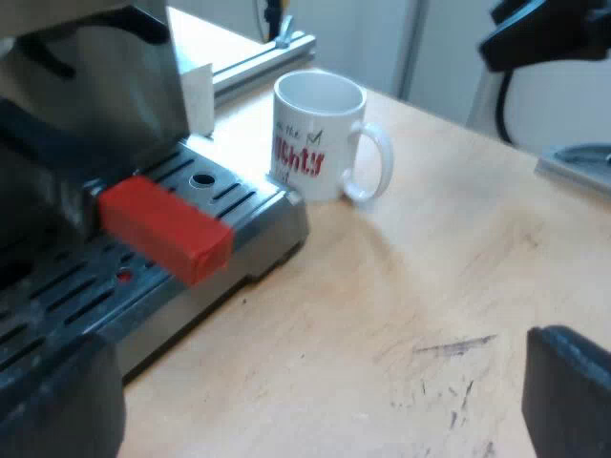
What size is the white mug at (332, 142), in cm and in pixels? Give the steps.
Actual size ~ 11.3 cm
Edge pixels: (331, 199), (334, 75)
Size in pixels = sqrt((334 - 331)**2 + (199 - 75)**2) = 124 px
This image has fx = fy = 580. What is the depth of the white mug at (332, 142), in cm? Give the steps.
Distance from the camera = focal length * actual size / size in pixels = 580 * 11.3 / 124 = 52.9 cm
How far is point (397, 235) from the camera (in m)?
0.514
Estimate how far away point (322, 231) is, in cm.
50.6
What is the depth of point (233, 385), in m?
0.379
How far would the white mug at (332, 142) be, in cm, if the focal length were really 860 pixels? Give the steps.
Distance from the camera = focal length * actual size / size in pixels = 860 * 11.3 / 124 = 78.4 cm
